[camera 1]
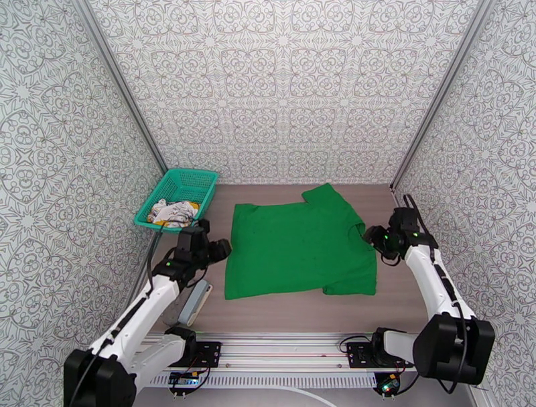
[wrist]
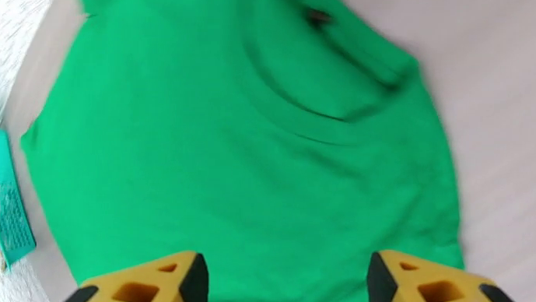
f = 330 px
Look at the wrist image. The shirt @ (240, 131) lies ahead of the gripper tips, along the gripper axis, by 16.1 cm.
